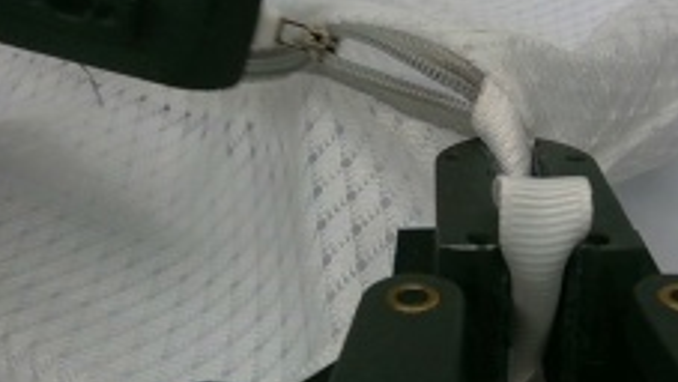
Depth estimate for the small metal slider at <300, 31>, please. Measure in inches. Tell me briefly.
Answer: The small metal slider at <300, 31> has a depth from the camera of 5.6 inches.
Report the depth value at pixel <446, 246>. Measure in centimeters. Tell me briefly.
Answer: The camera is separated from pixel <446, 246> by 7.7 centimeters.
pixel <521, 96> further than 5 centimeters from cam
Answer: yes
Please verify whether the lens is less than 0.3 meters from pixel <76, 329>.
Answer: yes
